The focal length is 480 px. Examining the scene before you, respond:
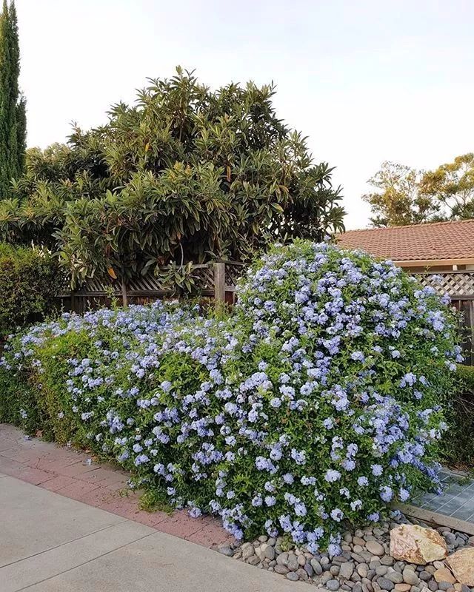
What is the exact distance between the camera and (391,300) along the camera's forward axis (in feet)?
10.7

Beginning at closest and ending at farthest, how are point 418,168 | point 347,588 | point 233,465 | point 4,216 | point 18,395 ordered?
point 347,588, point 233,465, point 18,395, point 4,216, point 418,168

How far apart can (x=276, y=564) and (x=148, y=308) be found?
10.1 feet

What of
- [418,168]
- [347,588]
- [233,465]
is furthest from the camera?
[418,168]

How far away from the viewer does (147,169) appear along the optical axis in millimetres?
5832

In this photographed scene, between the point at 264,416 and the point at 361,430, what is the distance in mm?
528

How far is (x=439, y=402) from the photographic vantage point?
3.40 meters

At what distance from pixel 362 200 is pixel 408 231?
1243cm

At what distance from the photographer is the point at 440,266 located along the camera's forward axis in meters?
13.0

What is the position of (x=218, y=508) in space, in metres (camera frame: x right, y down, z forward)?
(-0.11, 1.29, 2.94)

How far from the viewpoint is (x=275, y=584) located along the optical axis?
2363 mm

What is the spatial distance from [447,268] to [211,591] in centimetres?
1236

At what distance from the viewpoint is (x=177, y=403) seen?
10.1 feet

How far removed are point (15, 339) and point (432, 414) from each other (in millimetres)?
4481

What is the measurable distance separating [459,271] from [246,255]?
3.12 meters

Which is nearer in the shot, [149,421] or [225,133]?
[149,421]

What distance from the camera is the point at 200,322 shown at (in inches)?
152

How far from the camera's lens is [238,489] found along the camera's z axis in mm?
2803

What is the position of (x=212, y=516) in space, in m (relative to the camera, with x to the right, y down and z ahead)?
(-0.16, 1.44, 3.14)

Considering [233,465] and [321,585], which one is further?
[233,465]

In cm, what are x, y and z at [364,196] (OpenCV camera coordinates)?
(766, -597, 2900)

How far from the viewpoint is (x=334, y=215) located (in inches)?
245

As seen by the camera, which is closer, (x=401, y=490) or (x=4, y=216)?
(x=401, y=490)
